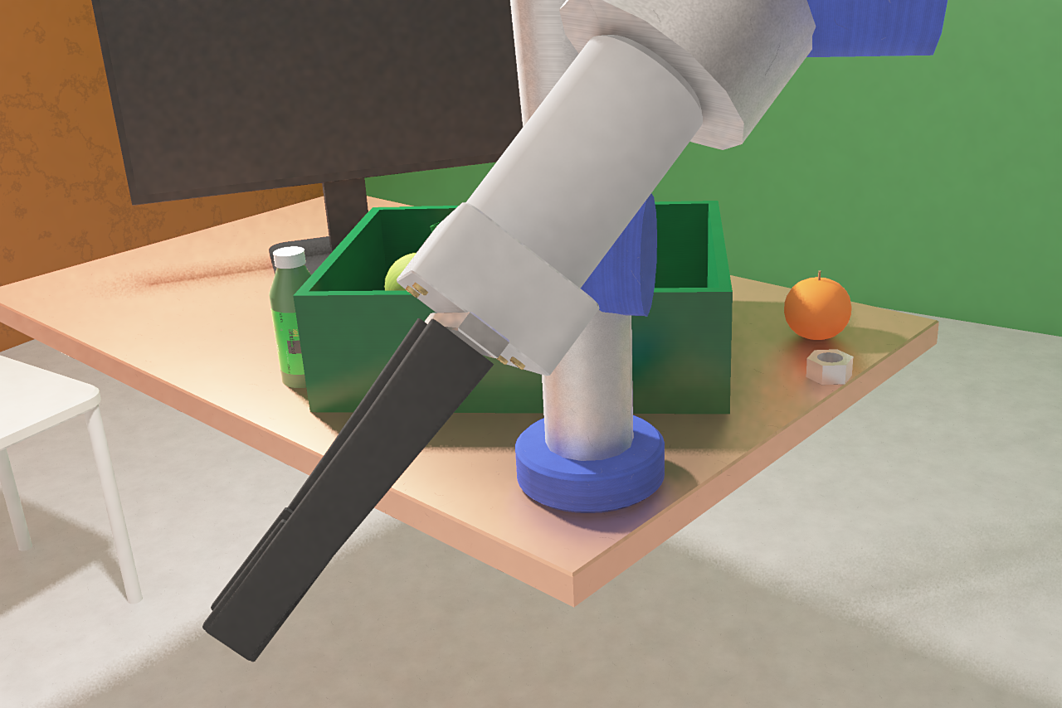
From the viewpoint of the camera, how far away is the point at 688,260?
125.9 cm

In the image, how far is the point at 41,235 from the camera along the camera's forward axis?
3.53m

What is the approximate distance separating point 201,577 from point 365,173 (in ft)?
3.78

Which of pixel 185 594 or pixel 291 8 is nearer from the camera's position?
pixel 291 8

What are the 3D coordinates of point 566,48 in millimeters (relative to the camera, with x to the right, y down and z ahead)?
(23, -200, 719)

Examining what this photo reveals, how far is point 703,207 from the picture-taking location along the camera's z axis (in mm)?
1232

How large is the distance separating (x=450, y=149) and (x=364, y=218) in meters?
0.29

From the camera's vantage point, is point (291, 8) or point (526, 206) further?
point (291, 8)

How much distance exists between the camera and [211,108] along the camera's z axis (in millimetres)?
1383

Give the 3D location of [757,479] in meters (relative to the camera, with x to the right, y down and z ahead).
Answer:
(0.517, 0.287, 2.511)

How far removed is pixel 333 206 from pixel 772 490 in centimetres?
136.6

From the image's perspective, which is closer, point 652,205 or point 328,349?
point 652,205

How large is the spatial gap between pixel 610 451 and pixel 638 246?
0.585 feet

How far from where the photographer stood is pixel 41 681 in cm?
198.1

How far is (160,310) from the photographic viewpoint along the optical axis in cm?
135.1

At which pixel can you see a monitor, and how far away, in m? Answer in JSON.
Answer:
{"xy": [305, 95], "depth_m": 1.411}

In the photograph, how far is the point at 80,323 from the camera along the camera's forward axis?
1.32 meters

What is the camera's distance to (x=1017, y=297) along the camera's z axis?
320.1 cm
